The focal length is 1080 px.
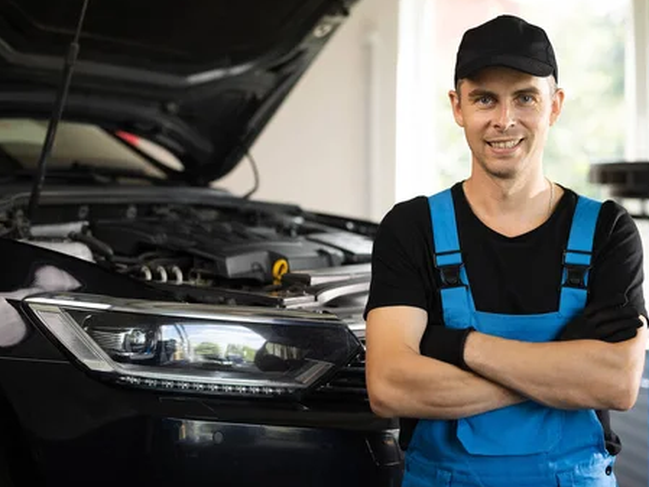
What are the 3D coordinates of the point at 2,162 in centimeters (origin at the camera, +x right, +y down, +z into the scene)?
(-89, -22, 300)

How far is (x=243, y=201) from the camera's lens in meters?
3.33

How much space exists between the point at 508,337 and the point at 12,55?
174cm

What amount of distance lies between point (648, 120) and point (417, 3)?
1388mm

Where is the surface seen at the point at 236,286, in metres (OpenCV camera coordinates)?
(-0.20, 0.10, 2.47)

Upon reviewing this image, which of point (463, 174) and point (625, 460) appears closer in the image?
point (625, 460)

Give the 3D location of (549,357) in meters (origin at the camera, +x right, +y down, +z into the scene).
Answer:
(0.33, 0.17, 1.58)

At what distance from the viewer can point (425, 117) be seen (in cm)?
563

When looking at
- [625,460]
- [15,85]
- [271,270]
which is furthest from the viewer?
[625,460]

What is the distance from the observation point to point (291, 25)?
3.27 meters

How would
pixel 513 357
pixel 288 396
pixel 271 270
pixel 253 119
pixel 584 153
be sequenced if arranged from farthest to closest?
pixel 584 153 → pixel 253 119 → pixel 271 270 → pixel 288 396 → pixel 513 357

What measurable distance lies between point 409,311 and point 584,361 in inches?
10.8

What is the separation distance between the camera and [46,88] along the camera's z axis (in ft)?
9.86

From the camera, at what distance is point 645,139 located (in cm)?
495

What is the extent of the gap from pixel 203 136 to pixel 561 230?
209cm

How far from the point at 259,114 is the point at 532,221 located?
194 cm

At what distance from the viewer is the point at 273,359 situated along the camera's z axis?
76.6 inches

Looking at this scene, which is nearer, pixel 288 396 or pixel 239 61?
pixel 288 396

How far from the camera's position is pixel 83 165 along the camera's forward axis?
322 centimetres

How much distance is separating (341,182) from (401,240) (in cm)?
377

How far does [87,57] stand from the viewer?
3.01m

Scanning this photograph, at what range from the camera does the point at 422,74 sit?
561 centimetres

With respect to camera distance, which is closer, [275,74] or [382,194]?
[275,74]
